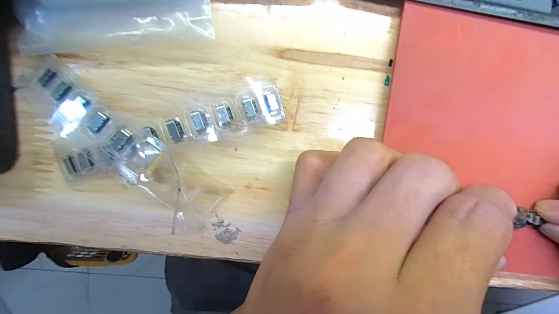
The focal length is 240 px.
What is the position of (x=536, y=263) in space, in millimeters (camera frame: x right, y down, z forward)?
(134, 56, 126)

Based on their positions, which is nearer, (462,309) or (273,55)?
(462,309)

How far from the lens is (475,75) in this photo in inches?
4.55

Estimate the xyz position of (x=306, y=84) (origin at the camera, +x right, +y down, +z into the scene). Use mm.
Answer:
(14, -37, 122)

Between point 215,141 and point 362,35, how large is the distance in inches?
3.55

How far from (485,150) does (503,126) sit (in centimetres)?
1.4

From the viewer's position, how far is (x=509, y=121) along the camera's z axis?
0.118 metres

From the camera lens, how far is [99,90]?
0.383 feet

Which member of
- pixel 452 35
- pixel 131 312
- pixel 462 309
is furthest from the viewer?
pixel 131 312

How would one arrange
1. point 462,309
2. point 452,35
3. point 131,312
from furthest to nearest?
1. point 131,312
2. point 452,35
3. point 462,309

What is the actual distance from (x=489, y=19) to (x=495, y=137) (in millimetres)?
55

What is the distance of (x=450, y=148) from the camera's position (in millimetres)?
119

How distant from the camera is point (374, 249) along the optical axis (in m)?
0.074

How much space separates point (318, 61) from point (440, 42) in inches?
2.24

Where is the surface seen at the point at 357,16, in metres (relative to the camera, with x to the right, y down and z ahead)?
(0.039, -0.070, 0.119)

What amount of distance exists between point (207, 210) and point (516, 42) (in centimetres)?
16.9

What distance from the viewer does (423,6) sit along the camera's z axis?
4.38 inches

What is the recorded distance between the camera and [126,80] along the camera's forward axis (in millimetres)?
118

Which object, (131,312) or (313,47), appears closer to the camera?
(313,47)

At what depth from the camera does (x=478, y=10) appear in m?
0.111

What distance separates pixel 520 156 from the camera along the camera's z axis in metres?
0.119

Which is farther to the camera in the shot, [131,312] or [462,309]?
[131,312]

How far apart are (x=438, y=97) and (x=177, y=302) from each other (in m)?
0.362
